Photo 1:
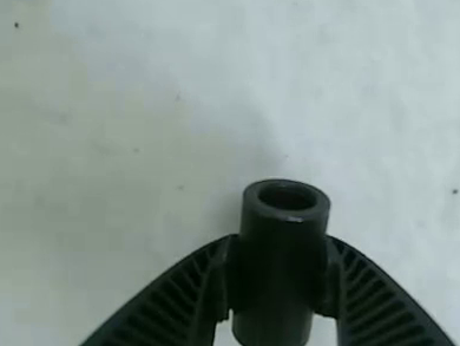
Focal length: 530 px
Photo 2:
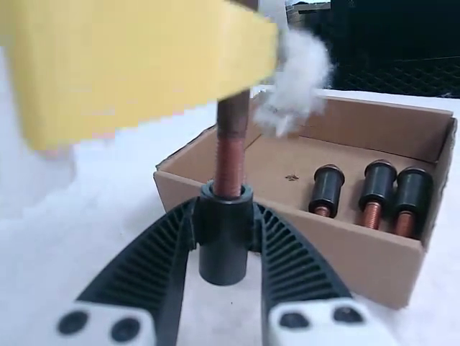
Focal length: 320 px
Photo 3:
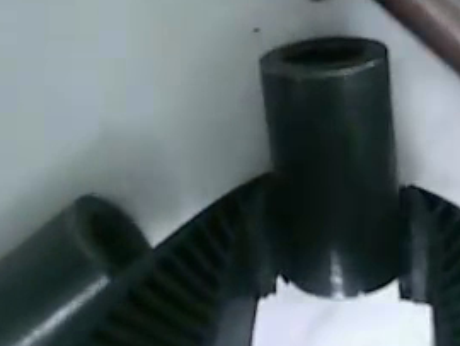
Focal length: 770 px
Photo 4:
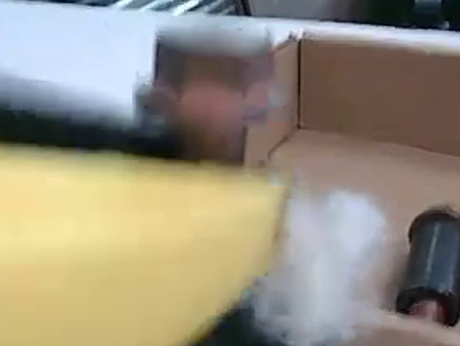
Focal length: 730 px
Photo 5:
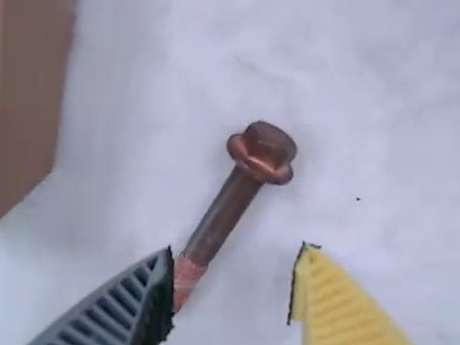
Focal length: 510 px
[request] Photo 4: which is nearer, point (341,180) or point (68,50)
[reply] Point (341,180)
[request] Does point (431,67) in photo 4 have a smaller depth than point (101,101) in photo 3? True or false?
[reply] False
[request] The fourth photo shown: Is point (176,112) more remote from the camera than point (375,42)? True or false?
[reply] False
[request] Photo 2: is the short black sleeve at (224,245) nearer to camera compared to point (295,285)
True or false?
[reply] False
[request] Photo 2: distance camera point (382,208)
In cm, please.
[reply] Approx. 20.0 cm
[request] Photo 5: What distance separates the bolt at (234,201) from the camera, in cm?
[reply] Approx. 15.0 cm
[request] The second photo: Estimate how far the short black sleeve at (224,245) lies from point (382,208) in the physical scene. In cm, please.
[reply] Approx. 12.5 cm
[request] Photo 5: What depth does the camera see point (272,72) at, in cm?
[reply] Approx. 14.4 cm
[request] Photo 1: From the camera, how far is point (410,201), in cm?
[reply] Approx. 12.5 cm
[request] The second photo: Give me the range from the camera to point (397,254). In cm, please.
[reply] Approx. 13.9 cm
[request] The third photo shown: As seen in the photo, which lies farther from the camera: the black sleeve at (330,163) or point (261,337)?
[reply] Point (261,337)
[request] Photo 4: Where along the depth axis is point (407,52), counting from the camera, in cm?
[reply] Approx. 27.4 cm
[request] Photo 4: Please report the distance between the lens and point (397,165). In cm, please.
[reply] Approx. 28.5 cm
